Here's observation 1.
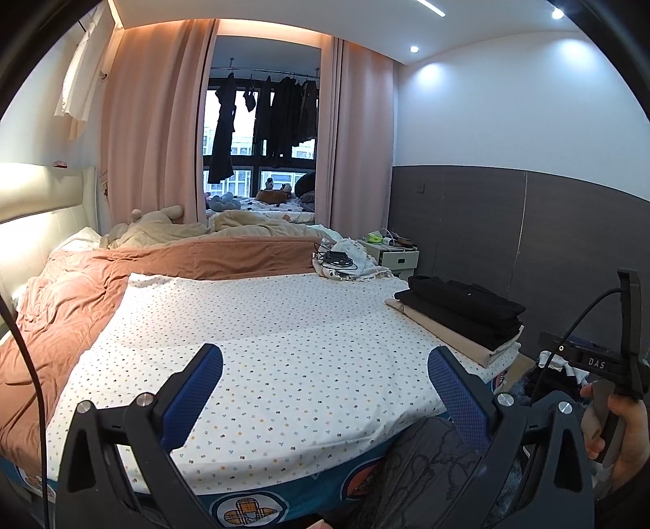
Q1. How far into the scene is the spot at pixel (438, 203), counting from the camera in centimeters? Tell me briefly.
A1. I'd estimate 188.9 centimeters.

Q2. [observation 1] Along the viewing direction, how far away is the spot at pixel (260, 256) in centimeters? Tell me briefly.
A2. Estimated at 123.0 centimeters.

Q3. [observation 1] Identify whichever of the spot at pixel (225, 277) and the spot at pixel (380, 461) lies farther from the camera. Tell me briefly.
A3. The spot at pixel (225, 277) is the more distant one.

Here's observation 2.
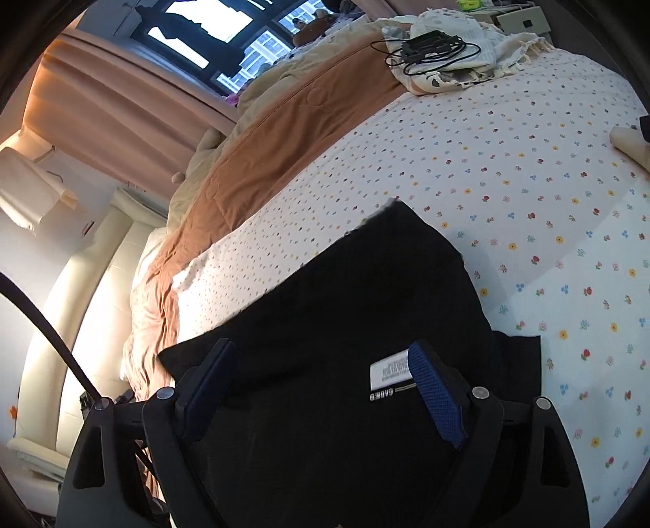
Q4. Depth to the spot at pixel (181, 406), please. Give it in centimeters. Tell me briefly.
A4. It's roughly 6.2 centimeters from the lens.

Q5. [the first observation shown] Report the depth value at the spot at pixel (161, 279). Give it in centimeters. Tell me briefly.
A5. Roughly 93.8 centimeters.

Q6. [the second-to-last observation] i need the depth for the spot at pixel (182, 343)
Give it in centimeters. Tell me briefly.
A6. It's roughly 61.2 centimeters from the lens.

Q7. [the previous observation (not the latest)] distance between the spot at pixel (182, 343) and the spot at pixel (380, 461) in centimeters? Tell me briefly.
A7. My estimate is 59.0 centimeters.

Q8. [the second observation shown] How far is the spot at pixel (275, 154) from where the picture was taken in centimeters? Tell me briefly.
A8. The camera is 63.8 centimeters from the spot at pixel (275, 154).

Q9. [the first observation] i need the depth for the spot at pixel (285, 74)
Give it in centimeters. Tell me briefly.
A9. That's 199.0 centimeters.

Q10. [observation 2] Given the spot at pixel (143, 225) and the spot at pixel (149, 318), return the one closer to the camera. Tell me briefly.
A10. The spot at pixel (149, 318) is nearer the lens.

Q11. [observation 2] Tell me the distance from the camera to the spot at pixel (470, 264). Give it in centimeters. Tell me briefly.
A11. About 22.8 centimeters.

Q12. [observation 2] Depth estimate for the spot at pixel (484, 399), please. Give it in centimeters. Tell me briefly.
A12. Roughly 6.5 centimeters from the viewpoint.

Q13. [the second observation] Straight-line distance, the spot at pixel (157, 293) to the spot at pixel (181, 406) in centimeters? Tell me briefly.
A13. Straight line: 105.3 centimeters.

